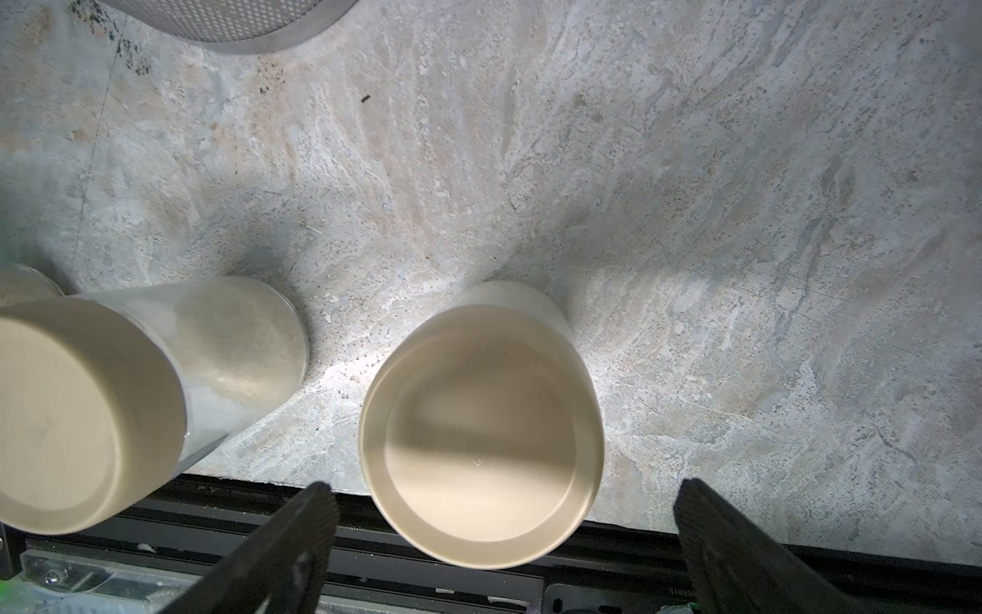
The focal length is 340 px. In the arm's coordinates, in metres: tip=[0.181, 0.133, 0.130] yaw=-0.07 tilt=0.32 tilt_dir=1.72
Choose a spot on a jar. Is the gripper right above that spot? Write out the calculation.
Jar: at (141, 374)
Where the gripper would land: (505, 466)
Gap right in the picture ≈ -0.135 m
Gap up in the picture ≈ 0.021 m
Picture right, in the arm's axes = (cos(yaw), sin(yaw)) = (cos(-0.07), sin(-0.07)) = (0.998, -0.070)
Picture up, in the arm's axes = (-sin(yaw), cos(yaw)) = (0.070, 0.998)
Move = gap right × picture right + gap up × picture up = -0.135 × (0.998, -0.070) + 0.021 × (0.070, 0.998) = (-0.133, 0.030) m
Goal = tip + move = (0.181, 0.133) + (-0.133, 0.030) = (0.048, 0.163) m
Distance to move = √((-0.133)² + 0.030²) = 0.136 m
Lined up (within 0.02 m)? 0.136 ≥ 0.02, so no
